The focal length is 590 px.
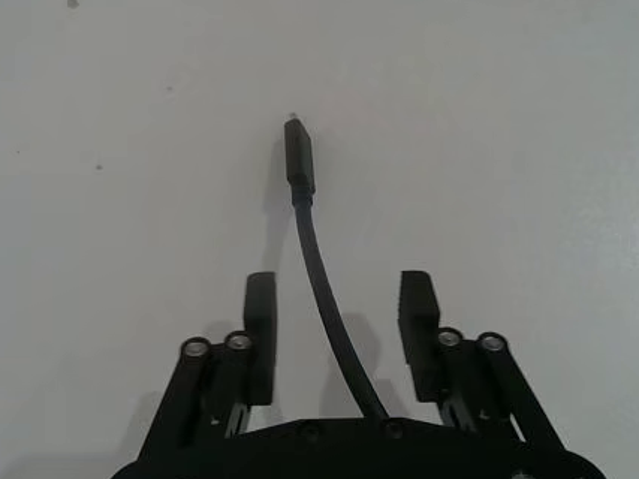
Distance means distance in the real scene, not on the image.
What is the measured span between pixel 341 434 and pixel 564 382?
12.3cm

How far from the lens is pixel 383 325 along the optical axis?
21.7 centimetres

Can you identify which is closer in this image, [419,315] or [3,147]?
[419,315]

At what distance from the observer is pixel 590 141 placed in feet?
0.729

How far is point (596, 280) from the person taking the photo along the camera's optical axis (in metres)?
0.212

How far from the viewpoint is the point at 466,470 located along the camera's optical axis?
0.105m

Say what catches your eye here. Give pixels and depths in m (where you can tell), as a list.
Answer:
- data cable [320, 277]
- white worktop [588, 163]: 0.221 m

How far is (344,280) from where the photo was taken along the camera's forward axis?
222 mm

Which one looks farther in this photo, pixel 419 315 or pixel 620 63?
pixel 620 63

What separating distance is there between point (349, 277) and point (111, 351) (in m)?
0.094

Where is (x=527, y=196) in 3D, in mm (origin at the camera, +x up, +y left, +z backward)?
(16, -78, -220)

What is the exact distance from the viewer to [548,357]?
0.206 metres

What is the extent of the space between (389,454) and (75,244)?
0.567 feet

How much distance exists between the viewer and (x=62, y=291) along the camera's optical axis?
23.1 cm

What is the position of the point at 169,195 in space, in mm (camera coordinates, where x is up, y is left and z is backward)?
(18, 60, -235)

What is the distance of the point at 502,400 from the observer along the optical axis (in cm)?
13.6

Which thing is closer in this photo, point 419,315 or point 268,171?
point 419,315

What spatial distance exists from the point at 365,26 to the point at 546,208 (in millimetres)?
103
